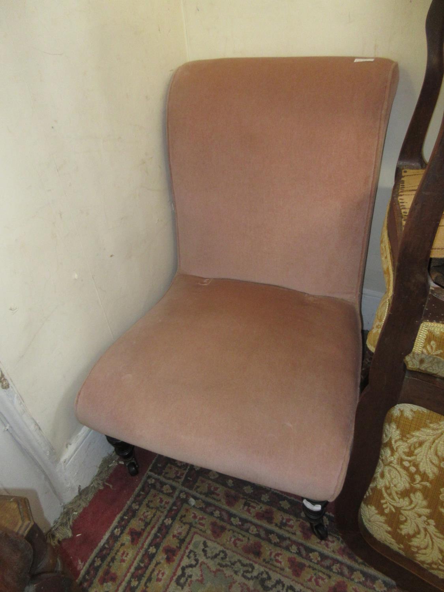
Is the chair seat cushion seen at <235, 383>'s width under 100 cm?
yes
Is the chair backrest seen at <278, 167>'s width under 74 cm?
yes
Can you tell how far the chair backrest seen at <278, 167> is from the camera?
~103.1 cm
